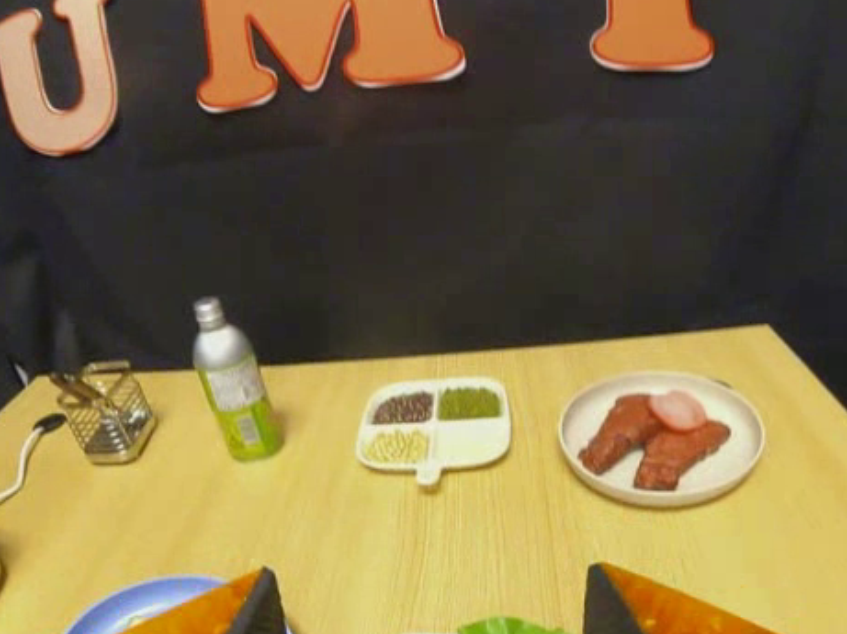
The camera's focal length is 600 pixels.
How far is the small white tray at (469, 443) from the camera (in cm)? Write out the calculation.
Real size ≈ 16.6 cm
Opposite edges: (354, 438), (512, 428)
Size in the image = √((512 − 354)² + (438 − 428)²) = 158 px
Depth = focal length × real size ÷ size in the image = 600 × 16.6 ÷ 158 = 63.0 cm
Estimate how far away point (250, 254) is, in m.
0.844
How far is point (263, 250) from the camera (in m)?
0.837
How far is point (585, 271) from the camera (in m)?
0.789
